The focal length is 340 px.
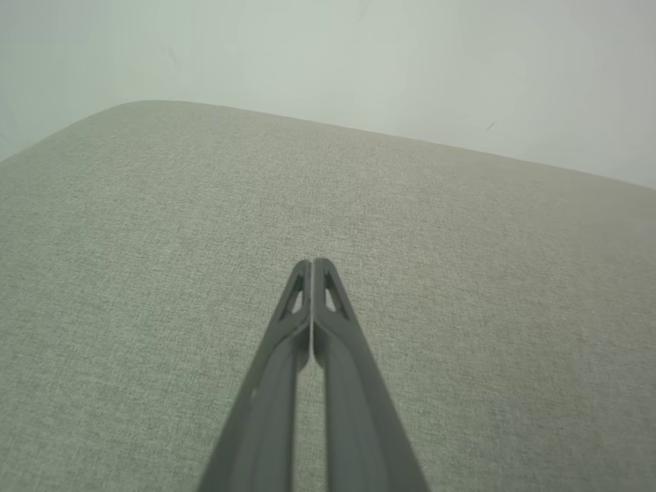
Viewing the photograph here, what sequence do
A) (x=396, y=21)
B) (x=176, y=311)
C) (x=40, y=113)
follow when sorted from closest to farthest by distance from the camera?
1. (x=176, y=311)
2. (x=396, y=21)
3. (x=40, y=113)

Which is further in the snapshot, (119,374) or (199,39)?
(199,39)

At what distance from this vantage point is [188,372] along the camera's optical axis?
165mm

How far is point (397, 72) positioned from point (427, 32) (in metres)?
0.073

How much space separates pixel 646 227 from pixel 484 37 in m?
0.391

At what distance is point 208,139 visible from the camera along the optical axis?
1.173 ft

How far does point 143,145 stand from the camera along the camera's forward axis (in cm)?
33.3

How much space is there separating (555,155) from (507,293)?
21.95 inches

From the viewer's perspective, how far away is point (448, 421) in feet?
0.553

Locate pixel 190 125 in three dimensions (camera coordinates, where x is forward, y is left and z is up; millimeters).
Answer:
(388, 164, 144)

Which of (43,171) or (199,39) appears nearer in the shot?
(43,171)

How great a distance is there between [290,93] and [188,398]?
0.588 metres

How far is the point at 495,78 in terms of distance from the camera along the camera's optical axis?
1.921 ft

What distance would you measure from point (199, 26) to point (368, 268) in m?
0.576

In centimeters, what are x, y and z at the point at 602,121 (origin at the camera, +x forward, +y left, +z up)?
(60.9, -49.2, 22.3)

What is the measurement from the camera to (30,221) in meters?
0.223

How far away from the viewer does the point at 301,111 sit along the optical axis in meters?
0.637

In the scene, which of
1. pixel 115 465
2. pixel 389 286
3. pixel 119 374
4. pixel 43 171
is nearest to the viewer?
pixel 115 465

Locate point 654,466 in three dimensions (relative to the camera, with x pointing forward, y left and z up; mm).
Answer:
(168, -175, -117)

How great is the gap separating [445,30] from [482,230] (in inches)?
17.14

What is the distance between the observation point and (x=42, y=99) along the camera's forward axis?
642mm

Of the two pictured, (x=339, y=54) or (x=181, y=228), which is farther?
(x=339, y=54)

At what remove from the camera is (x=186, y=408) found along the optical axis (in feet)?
0.501
